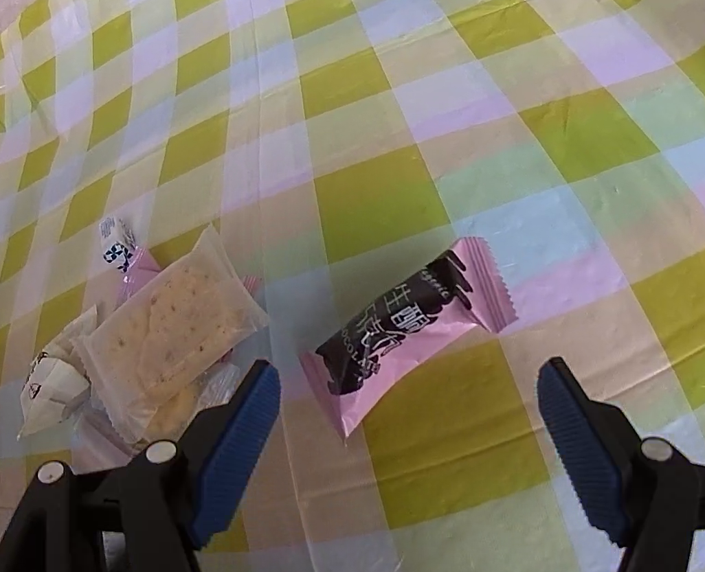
Who's farther from the camera here, the spot at pixel <429, 323> or the spot at pixel <94, 352>?
1: the spot at pixel <94, 352> 2: the spot at pixel <429, 323>

1

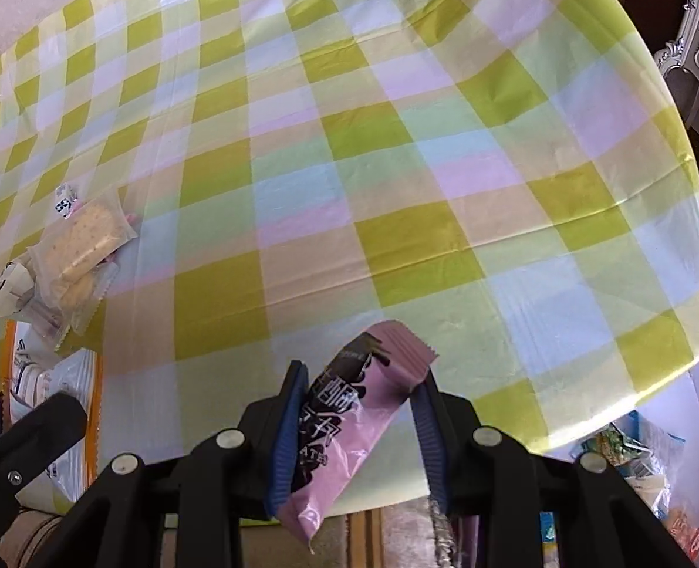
Who's farther from the camera here, the spot at pixel <394, 489> or the spot at pixel <208, 37>?
1: the spot at pixel <208, 37> 2: the spot at pixel <394, 489>

1

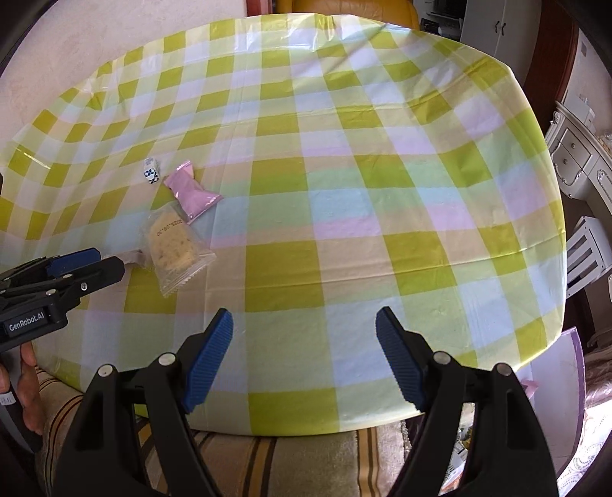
Who's farther from the camera here, the spot at pixel <193, 281> or the spot at pixel <405, 203>?
1: the spot at pixel <193, 281> 2: the spot at pixel <405, 203>

2

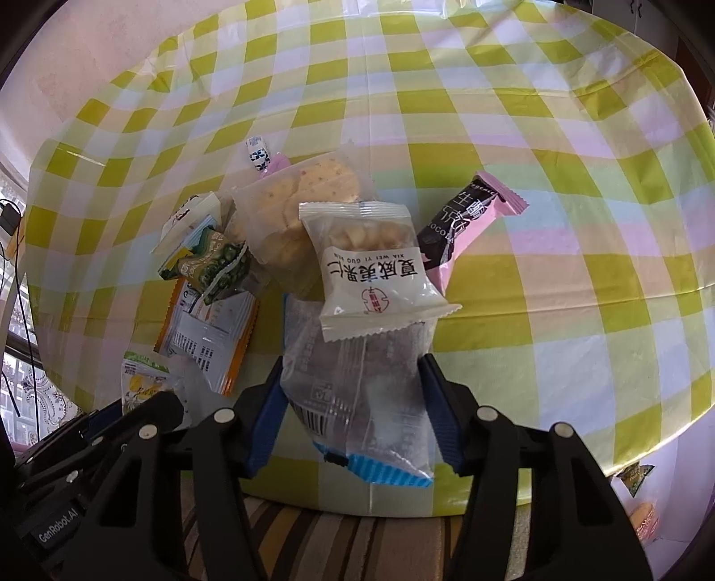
Who's farther from the camera here, the spot at pixel <498, 167> or the spot at pixel <187, 454>?
1: the spot at pixel <187, 454> 2: the spot at pixel <498, 167>

2

